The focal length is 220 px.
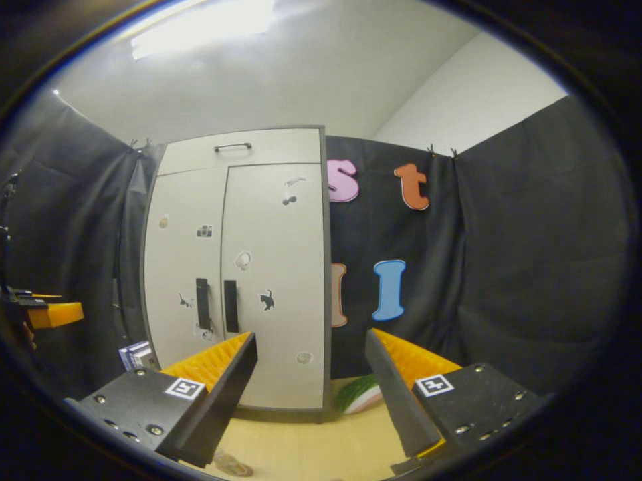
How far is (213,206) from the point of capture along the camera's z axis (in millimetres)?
502

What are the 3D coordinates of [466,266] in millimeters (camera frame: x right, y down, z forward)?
(761, 145, 929)

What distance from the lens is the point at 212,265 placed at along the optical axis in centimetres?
48.3

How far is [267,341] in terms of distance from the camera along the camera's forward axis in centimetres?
46.8

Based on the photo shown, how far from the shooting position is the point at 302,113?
5.900 feet

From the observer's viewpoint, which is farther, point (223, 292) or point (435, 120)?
point (435, 120)

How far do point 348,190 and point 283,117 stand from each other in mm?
1594

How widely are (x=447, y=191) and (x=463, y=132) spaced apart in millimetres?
497

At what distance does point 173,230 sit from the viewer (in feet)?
1.572

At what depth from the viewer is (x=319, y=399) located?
17.78 inches

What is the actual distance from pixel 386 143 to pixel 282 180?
2.462 feet

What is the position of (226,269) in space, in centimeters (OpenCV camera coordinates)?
(-23.2, 8.1, 48.6)

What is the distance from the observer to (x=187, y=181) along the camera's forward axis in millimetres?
500

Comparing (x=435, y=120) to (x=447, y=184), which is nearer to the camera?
(x=447, y=184)

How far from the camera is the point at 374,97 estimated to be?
1549 mm

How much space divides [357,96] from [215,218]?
6.231 ft

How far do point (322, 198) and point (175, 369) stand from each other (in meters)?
0.504

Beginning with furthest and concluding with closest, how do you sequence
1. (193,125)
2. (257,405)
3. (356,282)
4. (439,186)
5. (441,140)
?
(193,125) > (441,140) > (439,186) > (356,282) > (257,405)

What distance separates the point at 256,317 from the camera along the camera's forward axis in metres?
0.475

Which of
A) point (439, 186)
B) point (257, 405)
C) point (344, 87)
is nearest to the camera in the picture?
point (257, 405)

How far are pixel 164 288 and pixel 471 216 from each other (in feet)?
4.378

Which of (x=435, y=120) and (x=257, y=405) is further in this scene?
(x=435, y=120)

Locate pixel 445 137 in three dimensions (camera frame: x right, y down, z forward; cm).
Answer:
(84.6, -78.1, 111.3)
